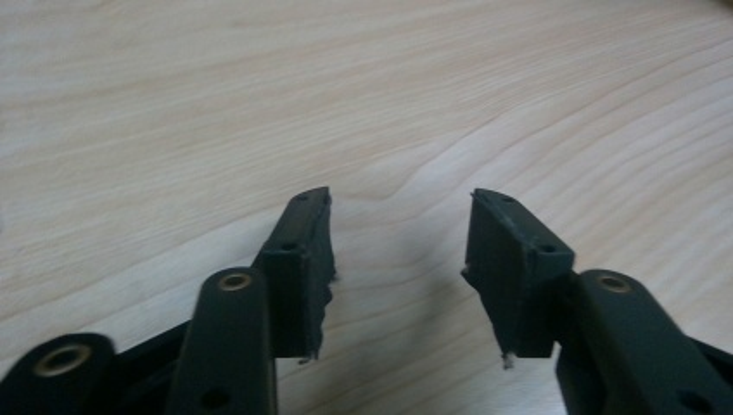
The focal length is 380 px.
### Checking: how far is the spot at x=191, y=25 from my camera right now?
About 17 centimeters

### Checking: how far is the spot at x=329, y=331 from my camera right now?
About 11 centimeters

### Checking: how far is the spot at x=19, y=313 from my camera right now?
About 10 centimeters

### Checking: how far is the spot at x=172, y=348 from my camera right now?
About 7 centimeters

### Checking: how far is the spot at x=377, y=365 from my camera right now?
About 10 centimeters

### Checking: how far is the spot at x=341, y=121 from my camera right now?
About 15 centimeters

